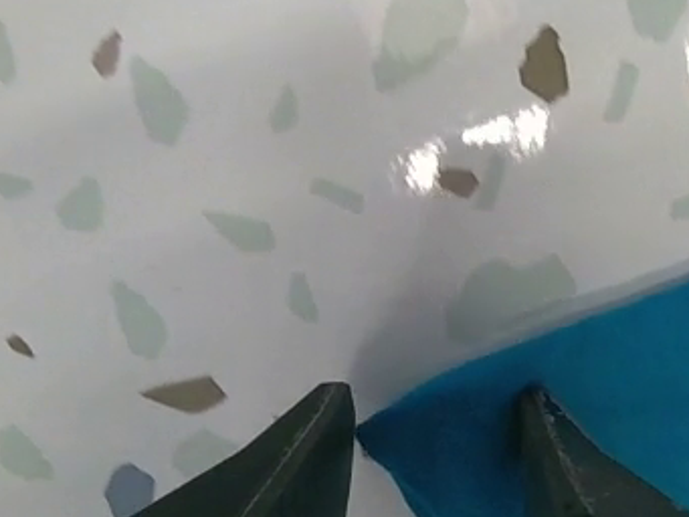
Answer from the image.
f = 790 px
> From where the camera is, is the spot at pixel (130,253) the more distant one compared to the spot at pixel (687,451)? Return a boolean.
True
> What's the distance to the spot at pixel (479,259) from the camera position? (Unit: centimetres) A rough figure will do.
15 cm.
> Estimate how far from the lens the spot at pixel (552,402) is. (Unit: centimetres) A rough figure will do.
13 cm.
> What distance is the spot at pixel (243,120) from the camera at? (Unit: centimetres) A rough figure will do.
15 cm.
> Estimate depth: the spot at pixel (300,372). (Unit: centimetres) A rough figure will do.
16 cm.
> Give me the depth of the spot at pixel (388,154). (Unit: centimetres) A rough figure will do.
15 cm.
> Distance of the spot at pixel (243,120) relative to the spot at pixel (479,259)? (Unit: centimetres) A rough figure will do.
5 cm.
